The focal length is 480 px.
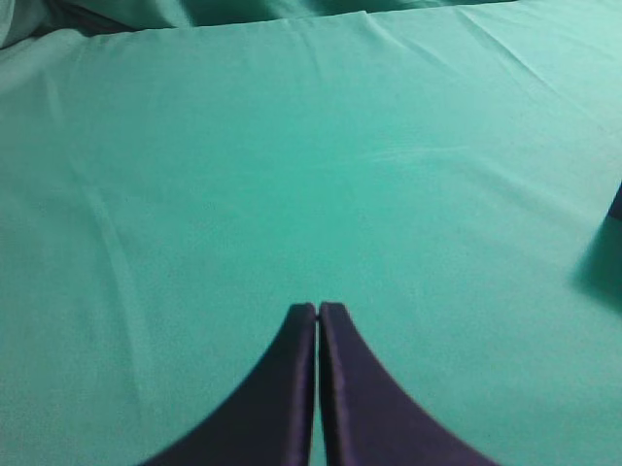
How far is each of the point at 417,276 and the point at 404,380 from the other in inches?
2.76

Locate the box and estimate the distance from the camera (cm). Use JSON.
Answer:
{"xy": [616, 204], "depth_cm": 32.3}

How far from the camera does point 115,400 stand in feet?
0.821

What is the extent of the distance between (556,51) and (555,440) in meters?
0.433

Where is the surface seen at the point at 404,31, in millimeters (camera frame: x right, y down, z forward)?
(109, -216, 558)

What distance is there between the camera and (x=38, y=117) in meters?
0.440

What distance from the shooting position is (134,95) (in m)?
0.470

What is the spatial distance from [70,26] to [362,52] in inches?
14.30

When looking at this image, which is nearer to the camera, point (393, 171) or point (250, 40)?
point (393, 171)

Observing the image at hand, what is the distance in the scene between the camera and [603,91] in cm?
45.6

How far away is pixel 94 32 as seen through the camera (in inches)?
23.44

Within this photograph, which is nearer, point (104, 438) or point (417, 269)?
point (104, 438)

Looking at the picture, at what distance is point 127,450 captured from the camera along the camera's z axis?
0.232 m

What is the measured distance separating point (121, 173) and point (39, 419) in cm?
19.5

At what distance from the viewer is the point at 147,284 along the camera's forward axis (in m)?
0.301

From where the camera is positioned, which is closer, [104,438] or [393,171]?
[104,438]

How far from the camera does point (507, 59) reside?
50.6 centimetres

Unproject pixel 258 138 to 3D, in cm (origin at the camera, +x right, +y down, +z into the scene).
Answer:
(-4.6, -6.8, 41.2)
